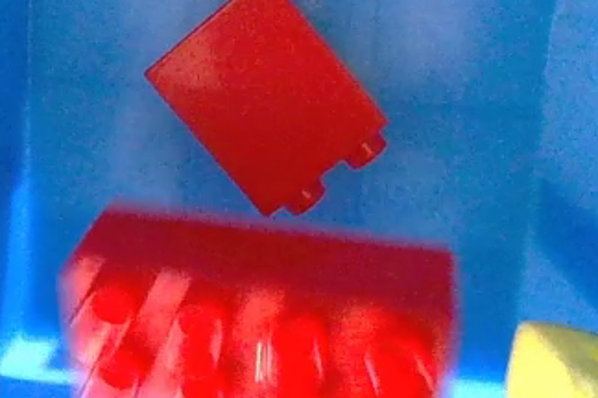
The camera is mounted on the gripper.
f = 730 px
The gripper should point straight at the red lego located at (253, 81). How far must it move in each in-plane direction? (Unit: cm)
left: 0.0 / up: 1.0
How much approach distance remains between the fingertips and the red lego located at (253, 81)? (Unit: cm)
6.0
